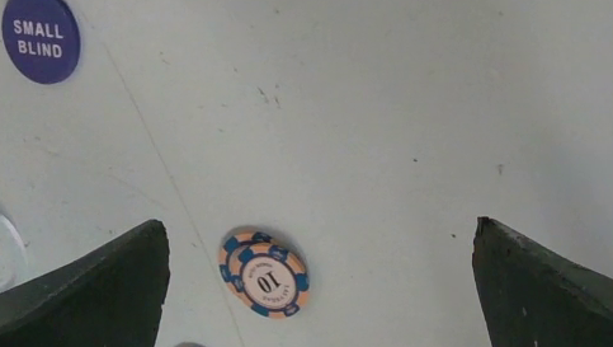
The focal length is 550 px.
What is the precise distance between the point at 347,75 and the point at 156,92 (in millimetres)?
96

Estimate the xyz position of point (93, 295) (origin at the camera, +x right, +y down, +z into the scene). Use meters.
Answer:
(-0.038, 0.022, 0.099)

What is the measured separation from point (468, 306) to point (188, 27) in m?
0.177

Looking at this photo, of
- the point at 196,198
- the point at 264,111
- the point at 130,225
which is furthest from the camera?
the point at 130,225

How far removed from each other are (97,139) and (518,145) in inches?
8.14

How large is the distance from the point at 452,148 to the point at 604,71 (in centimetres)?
6.2

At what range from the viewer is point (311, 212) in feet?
0.836

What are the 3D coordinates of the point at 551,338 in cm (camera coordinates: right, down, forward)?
(4.4, 3.0, 9.6)

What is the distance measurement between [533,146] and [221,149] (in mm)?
139

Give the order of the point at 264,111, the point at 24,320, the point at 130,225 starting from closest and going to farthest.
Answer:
the point at 24,320, the point at 264,111, the point at 130,225

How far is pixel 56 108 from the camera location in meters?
0.291

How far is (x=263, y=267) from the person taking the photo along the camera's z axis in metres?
0.267

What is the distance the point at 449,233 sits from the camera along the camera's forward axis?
23.3 cm

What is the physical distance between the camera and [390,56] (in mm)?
219

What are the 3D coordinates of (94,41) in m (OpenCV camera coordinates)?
(-0.104, -0.065, 0.269)

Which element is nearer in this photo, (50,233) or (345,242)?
(345,242)

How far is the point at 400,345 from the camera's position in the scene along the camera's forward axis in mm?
259

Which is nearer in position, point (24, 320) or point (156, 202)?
point (24, 320)

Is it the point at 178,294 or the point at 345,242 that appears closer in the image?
the point at 345,242

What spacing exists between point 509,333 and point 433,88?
0.121 metres

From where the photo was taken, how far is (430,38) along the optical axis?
21.2 cm

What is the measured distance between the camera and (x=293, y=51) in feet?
0.767

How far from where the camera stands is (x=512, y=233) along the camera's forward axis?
127mm
